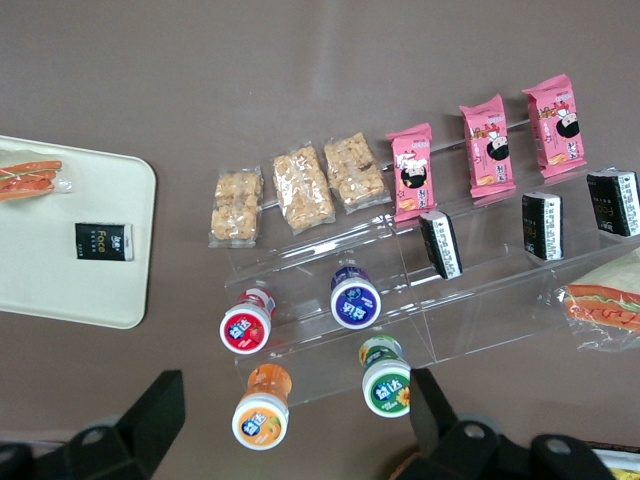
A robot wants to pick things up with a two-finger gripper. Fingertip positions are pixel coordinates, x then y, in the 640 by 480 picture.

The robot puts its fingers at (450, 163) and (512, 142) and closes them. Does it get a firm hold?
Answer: Yes

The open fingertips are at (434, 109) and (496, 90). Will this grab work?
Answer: No

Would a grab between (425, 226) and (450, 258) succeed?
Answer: No

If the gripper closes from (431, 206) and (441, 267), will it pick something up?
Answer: No

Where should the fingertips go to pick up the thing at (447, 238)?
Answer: [[417, 248], [458, 236]]

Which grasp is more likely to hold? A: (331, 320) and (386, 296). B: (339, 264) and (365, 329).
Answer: A

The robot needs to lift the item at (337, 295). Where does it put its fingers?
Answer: [[322, 304], [385, 289]]

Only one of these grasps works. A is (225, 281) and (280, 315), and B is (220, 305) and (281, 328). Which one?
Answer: B

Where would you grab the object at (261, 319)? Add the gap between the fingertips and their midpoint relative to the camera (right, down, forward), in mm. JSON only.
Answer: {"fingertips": [[220, 306], [278, 334]], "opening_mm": 76, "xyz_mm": [-89, 95, 456]}

